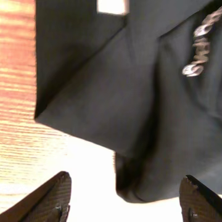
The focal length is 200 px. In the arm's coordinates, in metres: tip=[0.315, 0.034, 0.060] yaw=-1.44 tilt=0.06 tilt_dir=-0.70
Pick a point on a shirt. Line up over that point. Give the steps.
Shirt: pixel (176, 123)
Spot straight below the gripper: (122, 120)
Offset right in the image ≈ 0.042 m
Offset up in the image ≈ -0.003 m
Image right, in the arm's axes = (cos(yaw), sin(yaw)) = (cos(-1.44), sin(-1.44)) = (0.130, -0.991)
Image up, in the arm's axes = (-sin(yaw), cos(yaw)) = (0.991, 0.130)
Move = offset right * image right + offset up * image up = 0.042 * (0.130, -0.991) + (-0.003) * (0.991, 0.130) = (0.002, -0.042) m
New position = tip + move = (0.315, 0.034) + (0.002, -0.042) = (0.317, -0.008) m
Distance to move = sqrt(0.002^2 + (-0.042)^2) = 0.042 m
Already lined up (within 0.02 m)? 0.042 >= 0.02, so no
